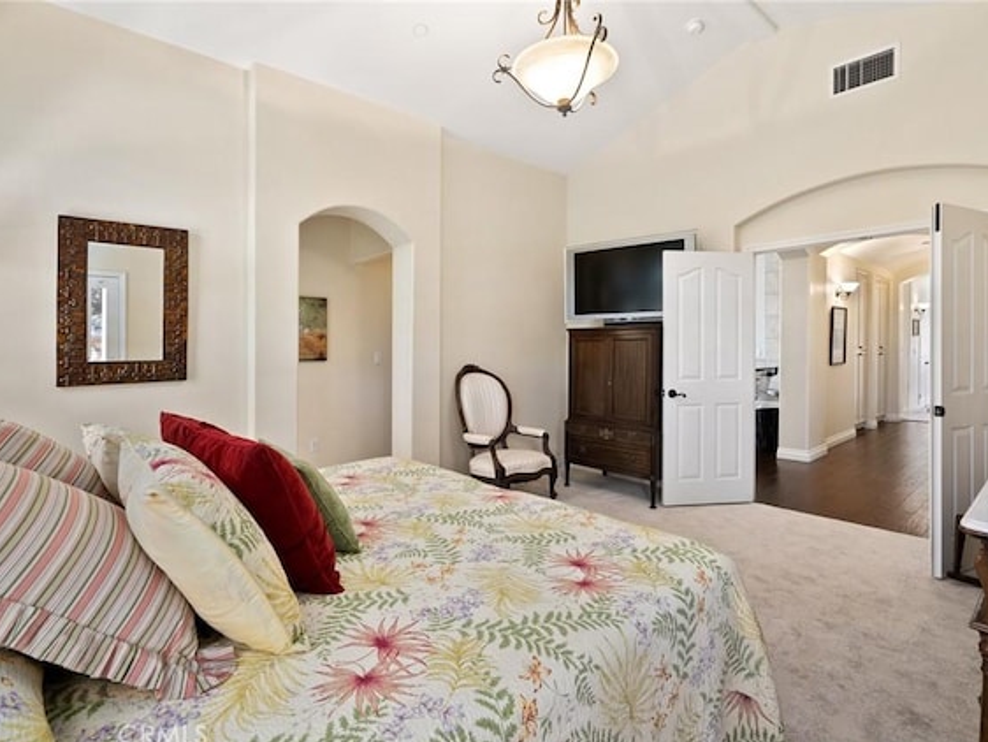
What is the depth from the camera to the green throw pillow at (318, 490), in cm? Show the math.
Edges: (291, 453), (350, 553)
Actual size across the view ≈ 32.7 cm
Size in pixels = √((350 − 291)² + (553 − 453)²) = 116 px
Focal length ≈ 550 px
Depth = focal length × actual size / size in pixels = 550 × 32.7 / 116 = 155.0 cm
